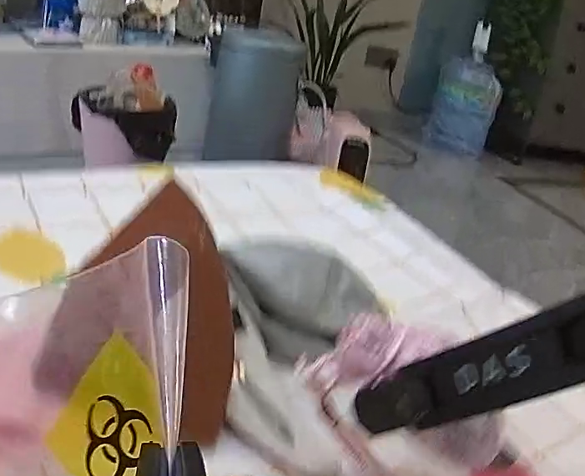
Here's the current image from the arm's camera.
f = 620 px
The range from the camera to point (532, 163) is 2.86 m.
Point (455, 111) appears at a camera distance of 2.49 m.
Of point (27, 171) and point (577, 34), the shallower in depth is point (27, 171).
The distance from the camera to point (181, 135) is 1.76 m.
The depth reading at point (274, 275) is 0.32 m.
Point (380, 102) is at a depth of 2.54 m.
